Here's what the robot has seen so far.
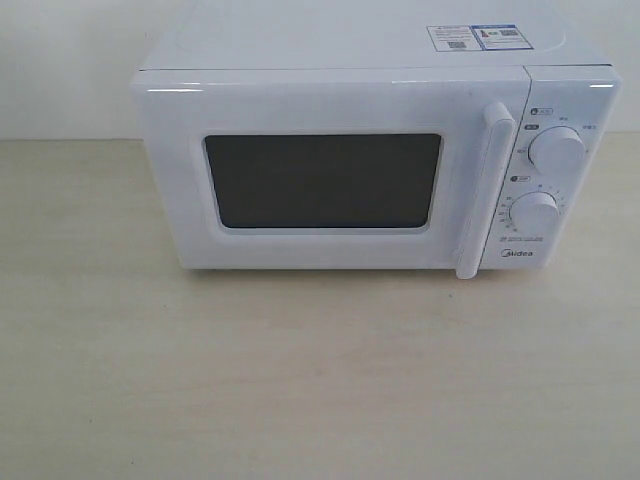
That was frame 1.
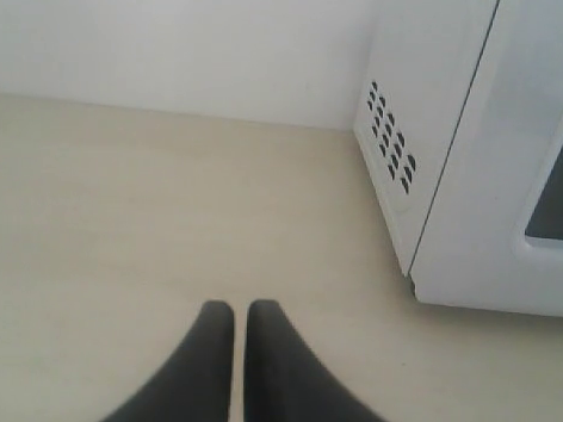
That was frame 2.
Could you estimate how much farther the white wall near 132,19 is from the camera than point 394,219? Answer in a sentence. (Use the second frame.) The depth offset of the white wall near 132,19 relative to point 394,219 is 110 mm.
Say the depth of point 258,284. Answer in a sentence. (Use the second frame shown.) Relative to the camera, point 258,284 sits at a depth of 427 mm.
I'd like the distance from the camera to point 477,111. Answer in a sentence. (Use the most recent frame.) Relative to the camera, point 477,111 sits at a depth of 344 mm.
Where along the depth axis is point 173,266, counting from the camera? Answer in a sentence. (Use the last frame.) Point 173,266 sits 433 mm from the camera.
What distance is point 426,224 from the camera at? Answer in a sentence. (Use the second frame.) The camera is separated from point 426,224 by 403 mm.
